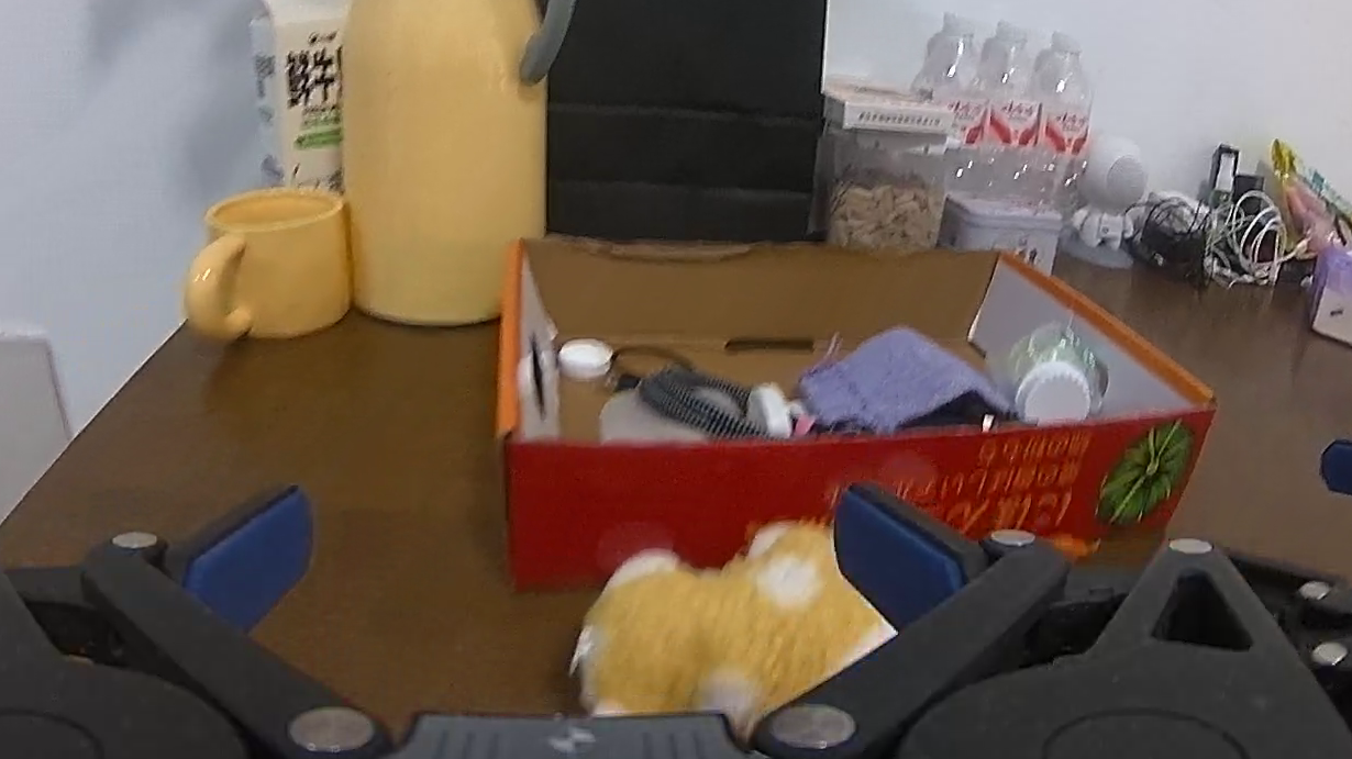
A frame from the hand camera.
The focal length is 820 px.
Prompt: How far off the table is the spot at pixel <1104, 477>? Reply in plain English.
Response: It's 1.6 inches up.

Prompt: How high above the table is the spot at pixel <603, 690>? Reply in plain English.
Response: It's 1.6 inches up.

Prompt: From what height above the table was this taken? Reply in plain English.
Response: It's 8.6 inches up.

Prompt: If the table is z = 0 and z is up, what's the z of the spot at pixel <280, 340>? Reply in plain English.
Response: It's 0.0 inches up.

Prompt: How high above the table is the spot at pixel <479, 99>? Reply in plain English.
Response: It's 5.9 inches up.

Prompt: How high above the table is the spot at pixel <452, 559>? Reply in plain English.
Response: It's 0.0 inches up.

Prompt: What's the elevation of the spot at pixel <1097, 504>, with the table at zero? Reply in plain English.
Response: It's 1.0 inches up.

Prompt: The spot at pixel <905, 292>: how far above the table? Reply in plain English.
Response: It's 1.6 inches up.

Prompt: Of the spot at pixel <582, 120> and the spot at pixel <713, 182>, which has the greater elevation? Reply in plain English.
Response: It's the spot at pixel <582, 120>.

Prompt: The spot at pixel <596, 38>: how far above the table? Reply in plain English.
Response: It's 7.1 inches up.

